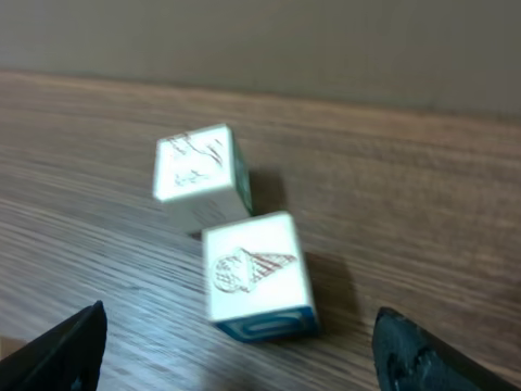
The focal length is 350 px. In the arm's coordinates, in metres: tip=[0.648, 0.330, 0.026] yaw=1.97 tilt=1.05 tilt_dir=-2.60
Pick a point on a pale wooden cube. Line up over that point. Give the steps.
Pale wooden cube: pixel (261, 304)
Going straight down, the gripper lands at: (246, 332)
Error right in the image ≈ 0.005 m
Error up in the image ≈ 0.005 m
Image right, in the arm's axes = (cos(yaw), sin(yaw)) = (cos(1.97), sin(1.97)) = (-0.389, 0.921)
Image up, in the arm's axes = (-sin(yaw), cos(yaw)) = (-0.921, -0.389)
Move = error right * image right + error up * image up = 0.005 * (-0.389, 0.921) + 0.005 * (-0.921, -0.389) = (-0.007, 0.003) m
Target = tip + move = (0.648, 0.330) + (-0.007, 0.003) = (0.641, 0.333) m
Distance to move = sqrt((-0.007)^2 + 0.003^2) = 0.008 m
Lined up already (within 0.02 m)? 0.008 < 0.02, so yes
